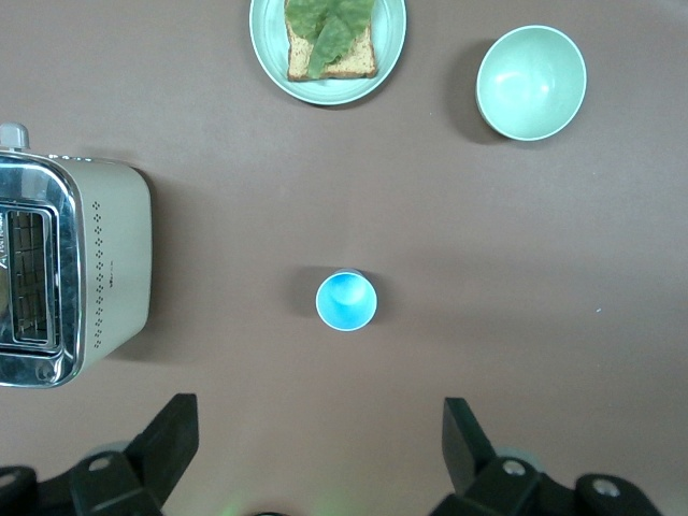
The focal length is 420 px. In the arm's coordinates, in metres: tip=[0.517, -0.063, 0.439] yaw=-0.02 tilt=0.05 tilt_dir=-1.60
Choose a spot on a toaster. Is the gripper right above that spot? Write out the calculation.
Toaster: pixel (75, 214)
Going straight down, the gripper lands at: (340, 261)
Offset right in the picture ≈ -0.265 m
Offset up in the picture ≈ 0.080 m
Picture right, in the arm's axes = (cos(yaw), sin(yaw)) = (cos(-0.02), sin(-0.02)) = (1.000, -0.020)
Picture up, in the arm's axes = (-sin(yaw), cos(yaw)) = (0.020, 1.000)
Move = offset right × picture right + offset up × picture up = -0.265 × (1.000, -0.020) + 0.080 × (0.020, 1.000) = (-0.263, 0.085) m
Goal = tip + move = (0.517, -0.063) + (-0.263, 0.085) = (0.254, 0.022) m
Length of the move = √((-0.263)² + 0.085²) = 0.276 m
Lined up (within 0.02 m)? 0.276 ≥ 0.02, so no
